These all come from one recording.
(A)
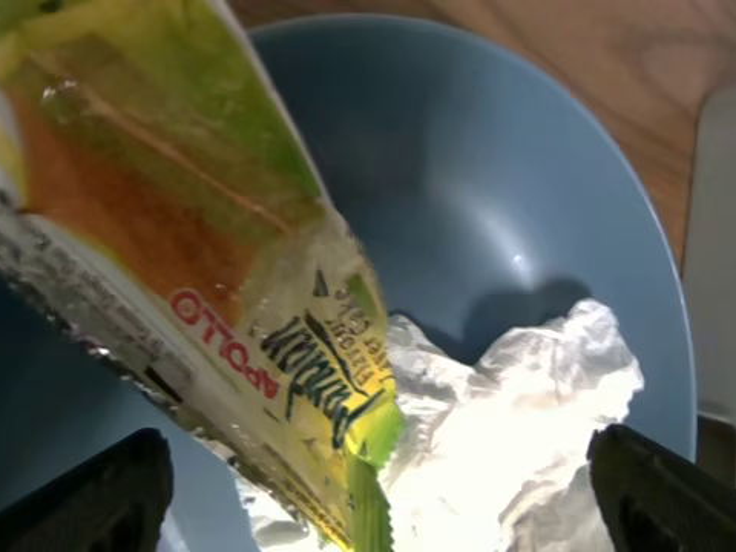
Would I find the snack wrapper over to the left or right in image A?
Left
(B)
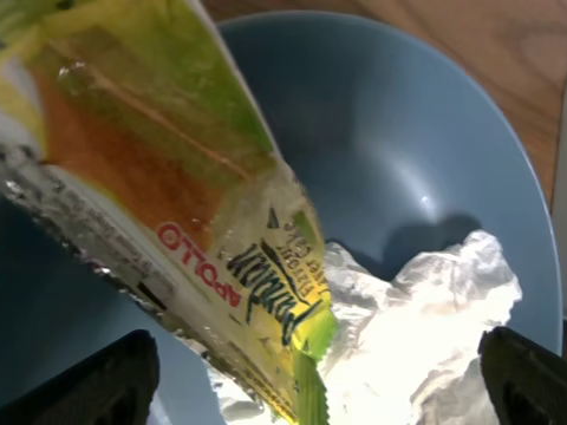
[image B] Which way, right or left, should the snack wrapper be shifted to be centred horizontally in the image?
Right
